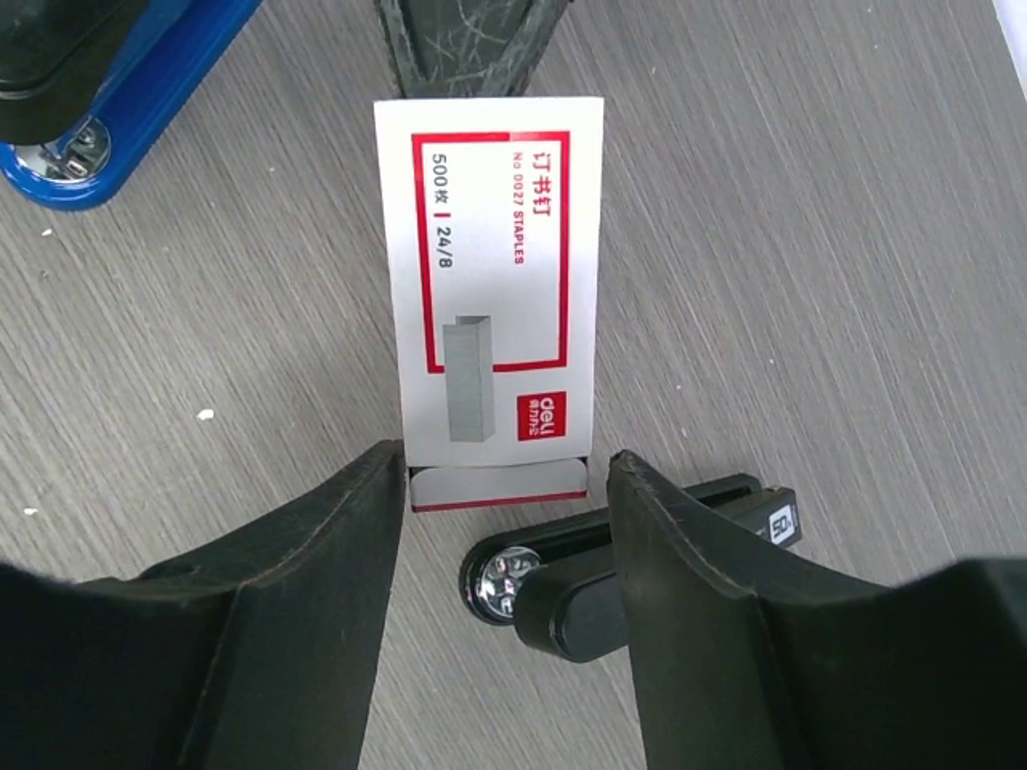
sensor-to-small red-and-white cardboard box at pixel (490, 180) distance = 10.5 cm
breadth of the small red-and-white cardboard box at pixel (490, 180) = 3.6 cm
